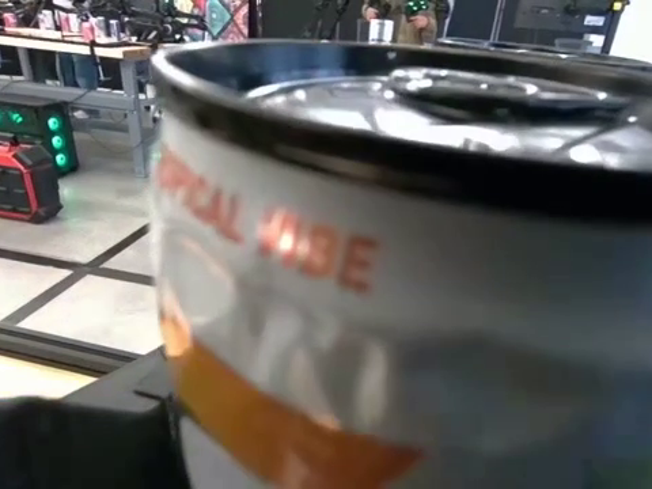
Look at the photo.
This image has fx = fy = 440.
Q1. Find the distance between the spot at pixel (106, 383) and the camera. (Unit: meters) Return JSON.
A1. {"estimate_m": 0.067}

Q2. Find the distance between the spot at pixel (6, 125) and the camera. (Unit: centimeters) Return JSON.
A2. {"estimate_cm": 298.6}

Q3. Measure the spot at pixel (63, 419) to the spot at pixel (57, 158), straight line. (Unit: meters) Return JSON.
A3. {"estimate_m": 3.463}

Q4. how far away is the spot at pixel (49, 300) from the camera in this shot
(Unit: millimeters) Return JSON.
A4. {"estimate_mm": 1836}

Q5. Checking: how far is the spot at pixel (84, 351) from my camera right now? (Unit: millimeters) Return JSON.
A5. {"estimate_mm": 412}

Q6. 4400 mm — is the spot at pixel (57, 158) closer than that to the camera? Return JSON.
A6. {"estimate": true}

